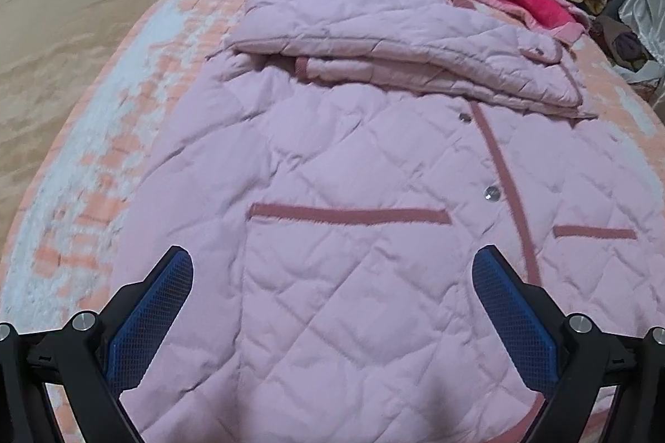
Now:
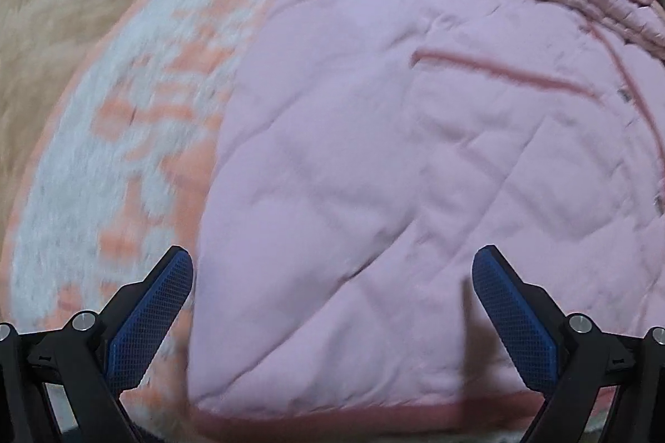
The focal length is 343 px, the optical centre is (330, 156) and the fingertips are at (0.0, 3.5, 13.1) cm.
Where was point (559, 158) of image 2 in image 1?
[370, 296]
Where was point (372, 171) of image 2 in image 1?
[199, 322]
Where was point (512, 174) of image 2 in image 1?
[316, 316]
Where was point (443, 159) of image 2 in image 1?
[257, 308]
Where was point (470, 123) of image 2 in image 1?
[282, 277]
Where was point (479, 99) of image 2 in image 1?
[292, 256]
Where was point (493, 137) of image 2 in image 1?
[301, 288]
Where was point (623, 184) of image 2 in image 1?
[455, 303]
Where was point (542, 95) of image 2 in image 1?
[368, 233]
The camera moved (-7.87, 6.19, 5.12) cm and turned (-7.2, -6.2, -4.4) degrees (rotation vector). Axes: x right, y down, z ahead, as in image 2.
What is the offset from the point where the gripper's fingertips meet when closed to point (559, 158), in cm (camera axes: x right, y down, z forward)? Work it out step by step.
Match in image 1: (370, 296)
Lens distortion: too large to triangulate
Estimated depth ≈ 15.0 cm
Right of the camera ≈ 12.0 cm
Down from the camera ≈ 0.1 cm
Offset = (right, down, depth) - fingertips = (12.0, 0.1, 15.0) - (0.0, 3.5, 13.1) = (12.0, -3.4, 1.9) cm
Is that point where the fingertips would close? no
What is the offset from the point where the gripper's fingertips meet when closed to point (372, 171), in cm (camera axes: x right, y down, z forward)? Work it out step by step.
Match in image 1: (199, 322)
Lens distortion: too large to triangulate
Estimated depth ≈ 13.8 cm
Right of the camera = (x - centre x) · depth / focal length = (372 - 330) · 13.8 / 343 = 1.7 cm
Down from the camera = (y - centre y) · depth / focal length = (171 - 156) · 13.8 / 343 = 0.6 cm
Offset = (right, down, depth) - fingertips = (1.7, 0.6, 13.8) - (0.0, 3.5, 13.1) = (1.7, -2.9, 0.7) cm
Is that point where the fingertips would close? no
